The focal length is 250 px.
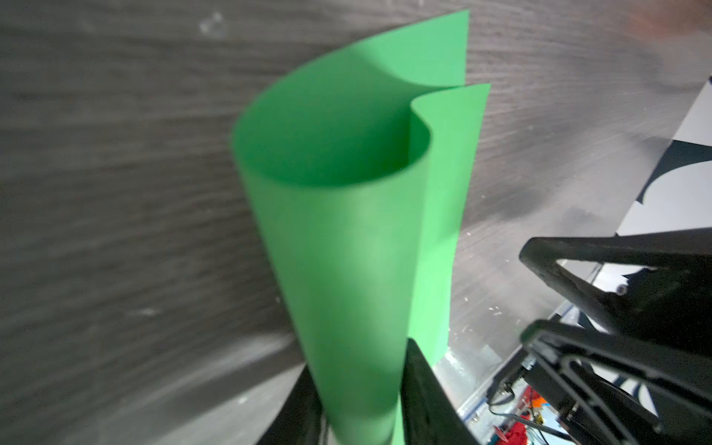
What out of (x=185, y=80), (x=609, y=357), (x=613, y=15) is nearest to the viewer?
(x=185, y=80)

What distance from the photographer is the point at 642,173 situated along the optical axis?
36.6 cm

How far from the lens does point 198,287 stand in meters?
0.060

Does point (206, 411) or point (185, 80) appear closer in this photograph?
point (185, 80)

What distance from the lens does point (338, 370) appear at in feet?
0.206

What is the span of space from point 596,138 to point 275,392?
238 mm

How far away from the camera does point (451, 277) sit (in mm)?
135

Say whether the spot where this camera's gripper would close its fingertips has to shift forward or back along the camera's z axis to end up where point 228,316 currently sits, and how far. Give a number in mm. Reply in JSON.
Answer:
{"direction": "back", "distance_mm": 26}

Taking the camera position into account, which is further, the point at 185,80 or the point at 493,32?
the point at 493,32

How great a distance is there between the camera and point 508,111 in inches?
3.80

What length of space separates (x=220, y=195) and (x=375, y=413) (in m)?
0.069

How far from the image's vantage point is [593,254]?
121mm

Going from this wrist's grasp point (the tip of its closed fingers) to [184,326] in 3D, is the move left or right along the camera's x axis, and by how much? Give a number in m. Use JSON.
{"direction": "left", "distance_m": 0.044}

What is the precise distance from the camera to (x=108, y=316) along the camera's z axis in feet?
0.170

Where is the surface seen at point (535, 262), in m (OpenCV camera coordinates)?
(0.091, 0.024, 0.132)

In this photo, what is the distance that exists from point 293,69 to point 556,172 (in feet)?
0.564

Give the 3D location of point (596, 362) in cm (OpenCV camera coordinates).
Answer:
(8.3, 5.0, 8.9)

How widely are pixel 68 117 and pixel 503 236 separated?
0.176 m

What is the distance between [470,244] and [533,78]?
75 millimetres

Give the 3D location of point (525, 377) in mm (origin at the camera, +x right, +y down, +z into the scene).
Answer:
(258, 245, 397)

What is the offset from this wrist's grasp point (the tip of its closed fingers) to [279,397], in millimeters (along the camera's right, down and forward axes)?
(-32, 16, 2)

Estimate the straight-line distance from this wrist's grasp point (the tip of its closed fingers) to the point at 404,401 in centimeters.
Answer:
2.1

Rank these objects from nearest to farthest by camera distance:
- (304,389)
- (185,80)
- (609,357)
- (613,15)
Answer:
(185,80), (304,389), (609,357), (613,15)

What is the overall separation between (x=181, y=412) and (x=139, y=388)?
1.7 centimetres

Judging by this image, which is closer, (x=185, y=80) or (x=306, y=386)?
(x=185, y=80)

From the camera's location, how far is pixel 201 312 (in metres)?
0.063

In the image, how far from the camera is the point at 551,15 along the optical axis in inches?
3.46
